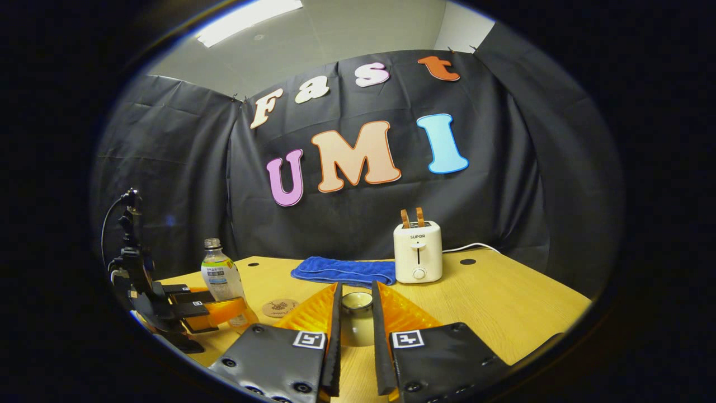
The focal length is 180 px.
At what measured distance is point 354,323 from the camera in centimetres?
9.6

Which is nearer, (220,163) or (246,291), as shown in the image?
(246,291)

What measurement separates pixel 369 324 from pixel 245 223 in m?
1.071

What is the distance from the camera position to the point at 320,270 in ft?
1.722

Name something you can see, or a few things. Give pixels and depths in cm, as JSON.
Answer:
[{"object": "lid", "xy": [357, 302], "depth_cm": 11.6}]

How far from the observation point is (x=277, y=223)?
872 millimetres

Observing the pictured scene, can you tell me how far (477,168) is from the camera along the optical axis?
58.7 centimetres

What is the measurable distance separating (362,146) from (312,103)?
1.772 feet

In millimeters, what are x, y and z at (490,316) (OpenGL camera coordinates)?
(229, -220, -196)

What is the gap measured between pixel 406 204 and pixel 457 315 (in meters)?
0.536

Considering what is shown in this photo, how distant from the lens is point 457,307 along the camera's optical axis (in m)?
0.265

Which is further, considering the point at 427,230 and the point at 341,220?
the point at 341,220

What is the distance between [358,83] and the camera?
0.876 m

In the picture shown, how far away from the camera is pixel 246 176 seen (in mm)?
956

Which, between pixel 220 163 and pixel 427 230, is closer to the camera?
pixel 427 230

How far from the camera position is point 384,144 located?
758mm

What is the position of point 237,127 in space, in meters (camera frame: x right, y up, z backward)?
(-0.977, 0.710, -1.063)

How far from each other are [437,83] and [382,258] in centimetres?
106.9
